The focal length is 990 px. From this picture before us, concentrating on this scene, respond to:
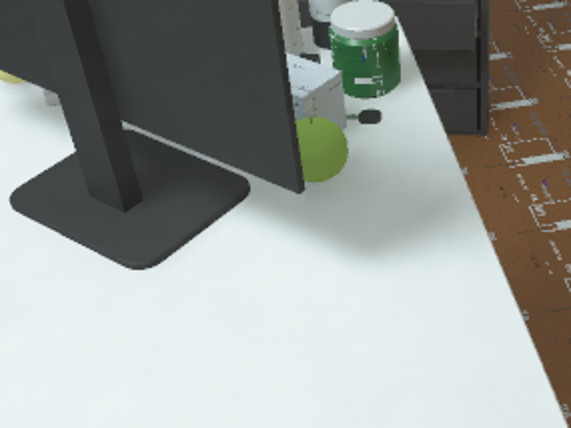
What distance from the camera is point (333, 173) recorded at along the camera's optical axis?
3.459 ft

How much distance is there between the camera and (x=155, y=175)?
1.109m

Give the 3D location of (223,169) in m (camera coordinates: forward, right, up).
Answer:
(1.103, -0.065, 0.049)

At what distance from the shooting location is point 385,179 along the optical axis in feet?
3.507

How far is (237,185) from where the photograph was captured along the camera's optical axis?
3.530 feet

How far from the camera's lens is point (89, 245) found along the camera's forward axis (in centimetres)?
102.8

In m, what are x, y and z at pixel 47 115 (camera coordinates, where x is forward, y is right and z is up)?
(1.255, -0.283, 0.120)

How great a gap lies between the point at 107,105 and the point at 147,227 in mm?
130

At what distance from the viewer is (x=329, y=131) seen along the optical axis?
1.044 meters

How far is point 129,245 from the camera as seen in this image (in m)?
1.017

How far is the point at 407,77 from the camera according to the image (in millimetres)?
1233

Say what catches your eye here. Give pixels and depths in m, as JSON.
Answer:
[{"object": "jar", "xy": [365, 49], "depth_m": 1.155}]
